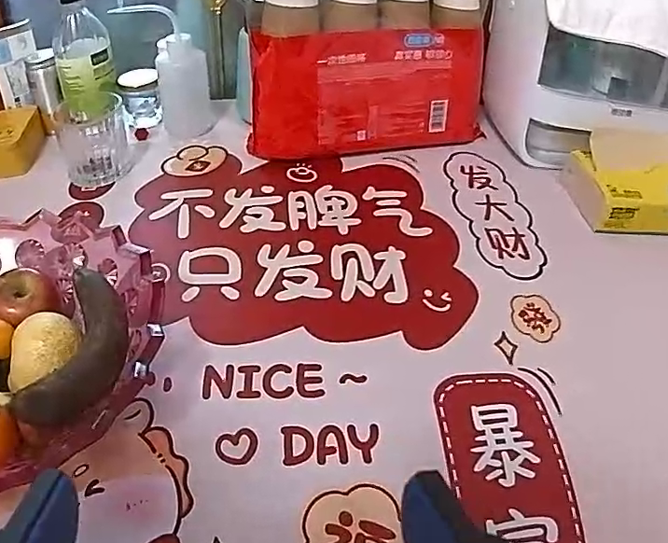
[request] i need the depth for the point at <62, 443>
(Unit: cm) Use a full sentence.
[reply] The z-distance from the camera to the point at <62, 443> is 32.7cm.
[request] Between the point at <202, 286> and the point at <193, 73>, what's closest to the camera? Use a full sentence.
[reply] Of the point at <202, 286> and the point at <193, 73>, the camera is closer to the point at <202, 286>.
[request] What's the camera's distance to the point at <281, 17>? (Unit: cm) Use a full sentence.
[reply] The camera sees the point at <281, 17> at a depth of 54.0cm.
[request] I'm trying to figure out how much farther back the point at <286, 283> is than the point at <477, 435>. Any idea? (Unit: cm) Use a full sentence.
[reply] The range offset of the point at <286, 283> beyond the point at <477, 435> is 10.1cm.
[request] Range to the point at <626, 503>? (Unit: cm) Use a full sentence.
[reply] Seen from the camera, the point at <626, 503> lies at a depth of 36.7cm.
